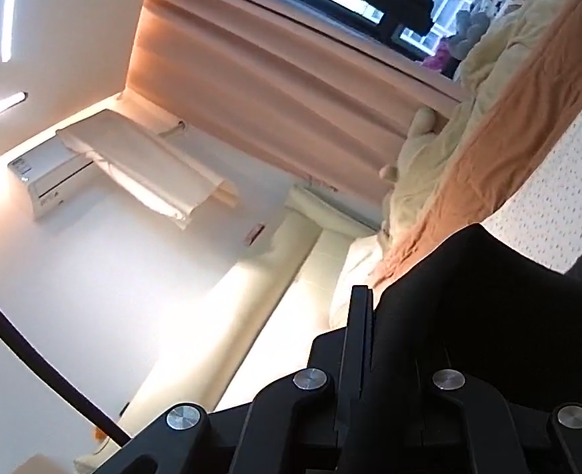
Question: Work out which of the spot at x=371, y=358 and the spot at x=511, y=311 is closer to the camera.
Answer: spot at x=371, y=358

Question: Tell me how far into the scene the spot at x=362, y=155 sits, measured from the camera. Measure in centimetres.
Answer: 206.0

Question: Depth check: which is nearer the camera, the spot at x=242, y=419 or the spot at x=539, y=326?
Answer: spot at x=242, y=419

Question: What is the depth value of the spot at x=449, y=285, in centimetres?
Answer: 11.2

Question: Please determine how far apart the spot at x=449, y=285 and the spot at x=371, y=358 are. Measure in centimetres.
Answer: 3.7

